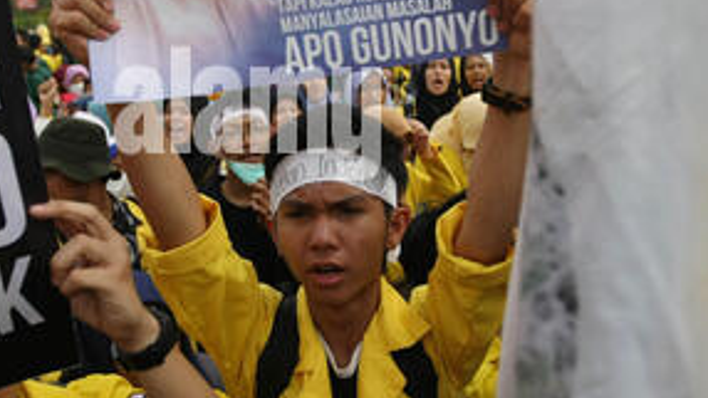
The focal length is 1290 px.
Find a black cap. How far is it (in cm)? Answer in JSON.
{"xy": [75, 149], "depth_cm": 259.8}
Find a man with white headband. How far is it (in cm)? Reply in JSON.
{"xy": [342, 310], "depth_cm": 181.7}
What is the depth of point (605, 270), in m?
1.064
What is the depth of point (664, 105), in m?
1.063
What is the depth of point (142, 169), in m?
1.657
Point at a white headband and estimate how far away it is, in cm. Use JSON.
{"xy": [332, 174], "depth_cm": 185.3}
